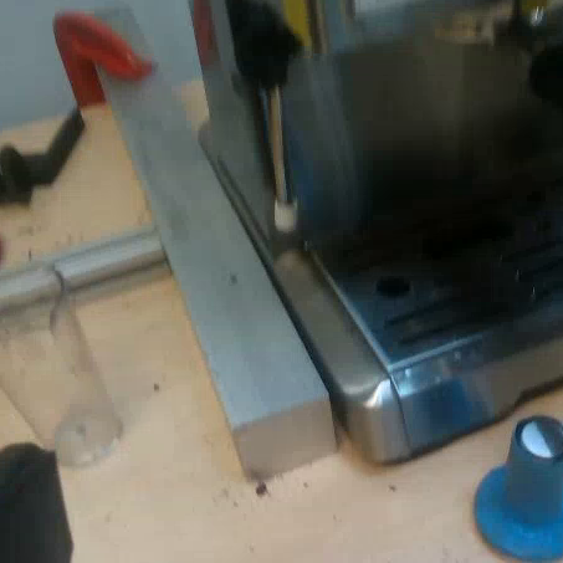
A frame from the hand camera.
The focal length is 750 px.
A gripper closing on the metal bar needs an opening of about 5.1 cm.
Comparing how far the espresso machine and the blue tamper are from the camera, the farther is the espresso machine.
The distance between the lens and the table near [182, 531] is 38.2 cm.
